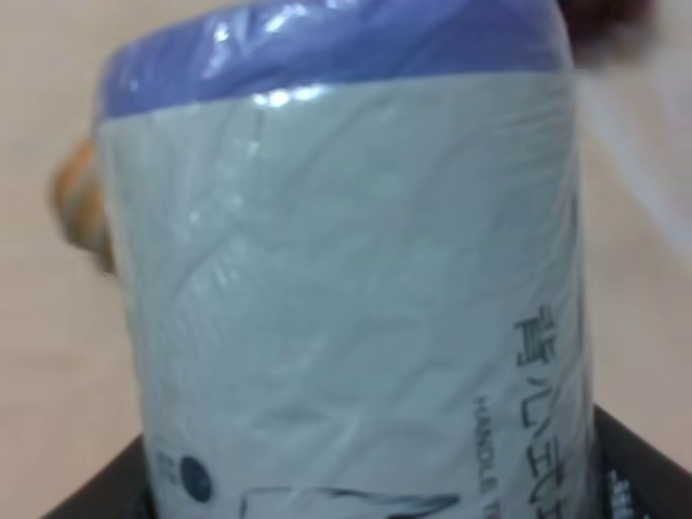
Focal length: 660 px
### Depth to the surface at (586,308), please. [inches]
I'd say 11.7 inches.

### Depth estimate for the surface at (636,400), please. [inches]
Roughly 11.4 inches.

### Estimate the real-world distance between the surface at (140,26) and the surface at (104,374). [inches]
Straight line: 7.2 inches.

### Guess how far the surface at (677,160) is from the lens. [inches]
Approximately 12.3 inches.

### I'm trying to tell which is farther from the camera, the surface at (140,26) or the surface at (104,374).
That's the surface at (140,26).

### Camera distance of the surface at (595,109) (inches)?
Depth: 12.7 inches.

### Tell me the distance from the viewpoint to the surface at (9,325). [inches]
Roughly 12.1 inches from the viewpoint.

